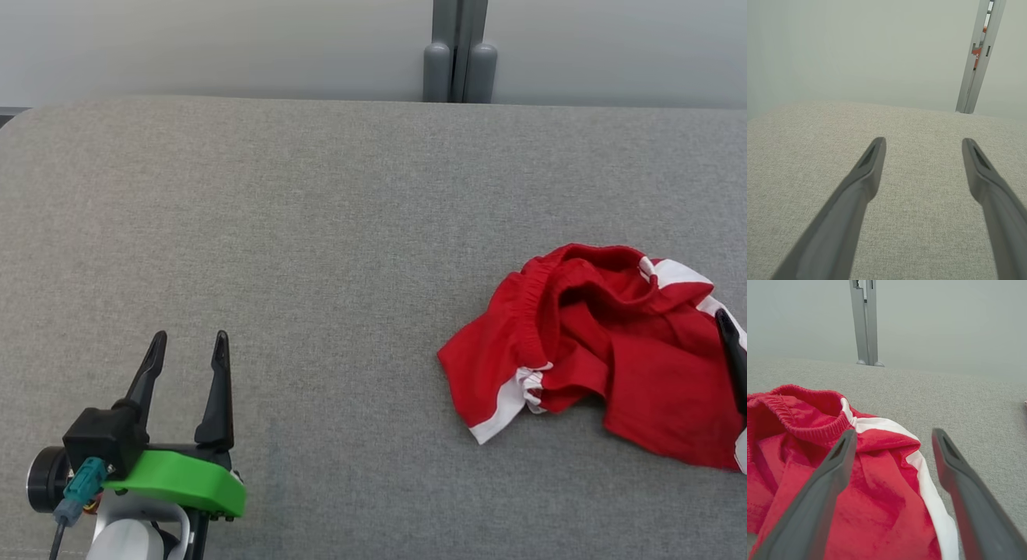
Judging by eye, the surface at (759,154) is 12.2 inches from the camera.
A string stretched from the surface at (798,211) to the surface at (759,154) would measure 5.5 inches.
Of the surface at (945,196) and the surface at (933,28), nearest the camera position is the surface at (945,196).
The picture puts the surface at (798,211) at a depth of 8.8 inches.
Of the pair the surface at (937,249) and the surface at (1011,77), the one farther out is the surface at (1011,77).
